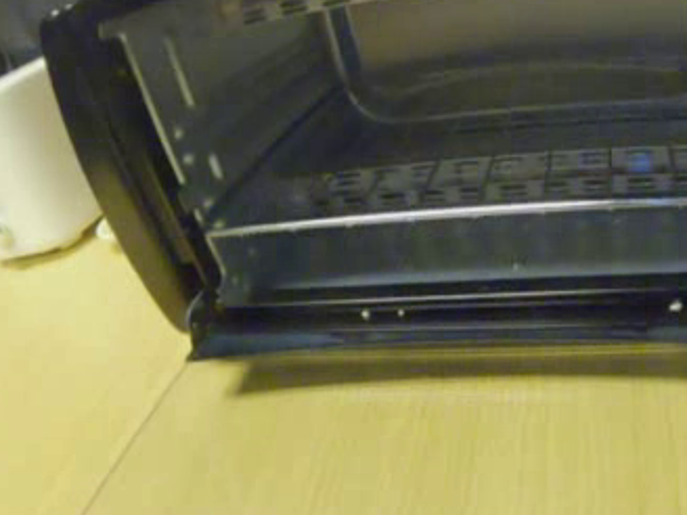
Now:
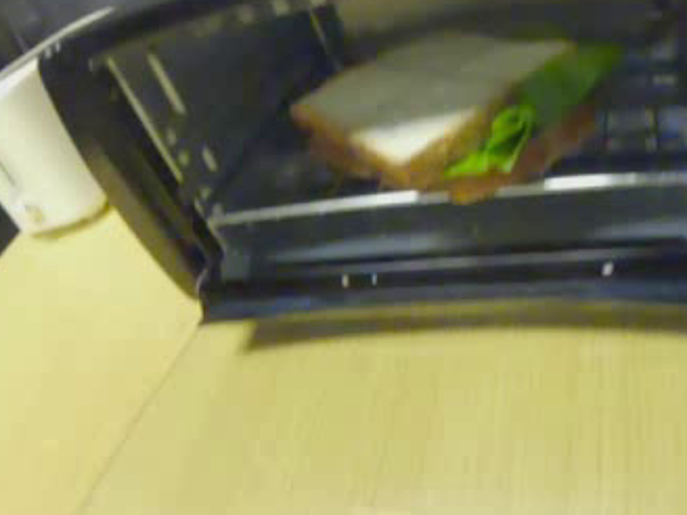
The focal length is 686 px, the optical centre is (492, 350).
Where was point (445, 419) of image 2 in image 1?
[481, 479]
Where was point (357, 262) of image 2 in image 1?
[378, 293]
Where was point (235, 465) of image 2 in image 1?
out of view
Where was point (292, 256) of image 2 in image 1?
[301, 284]
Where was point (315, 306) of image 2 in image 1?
[325, 344]
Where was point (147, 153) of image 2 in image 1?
[149, 147]
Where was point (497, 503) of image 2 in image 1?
out of view
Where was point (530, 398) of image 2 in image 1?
[585, 455]
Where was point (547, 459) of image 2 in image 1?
out of view
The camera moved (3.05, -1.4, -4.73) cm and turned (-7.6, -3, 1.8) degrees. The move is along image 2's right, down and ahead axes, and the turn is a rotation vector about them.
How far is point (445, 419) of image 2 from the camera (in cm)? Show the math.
Match in image 1: (481, 479)
Lens distortion: too large to triangulate
Depth ≈ 29.5 cm
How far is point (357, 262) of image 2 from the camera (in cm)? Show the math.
Match in image 1: (378, 293)
Lens distortion: too large to triangulate
Depth ≈ 31.9 cm
